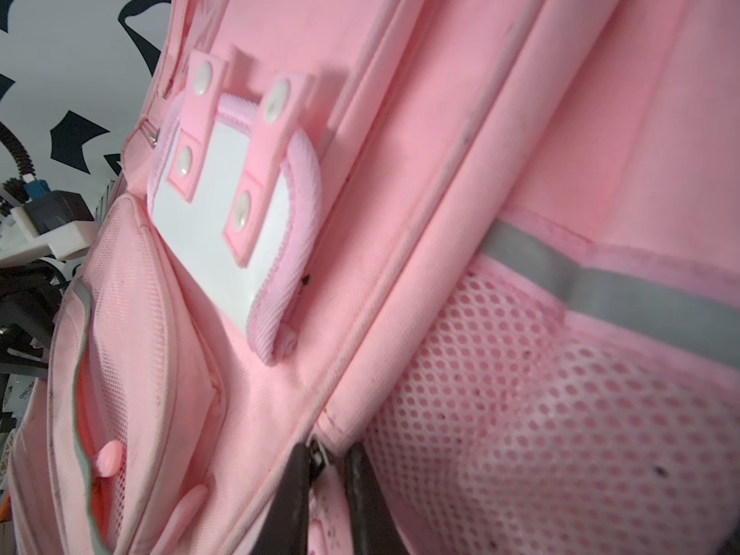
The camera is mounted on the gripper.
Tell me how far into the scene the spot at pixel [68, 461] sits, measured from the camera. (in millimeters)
150mm

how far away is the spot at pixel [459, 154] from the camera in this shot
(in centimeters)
7.2cm

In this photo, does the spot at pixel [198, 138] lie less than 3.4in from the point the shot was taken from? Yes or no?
No

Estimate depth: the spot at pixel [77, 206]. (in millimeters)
235mm

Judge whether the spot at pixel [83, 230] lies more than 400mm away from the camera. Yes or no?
No

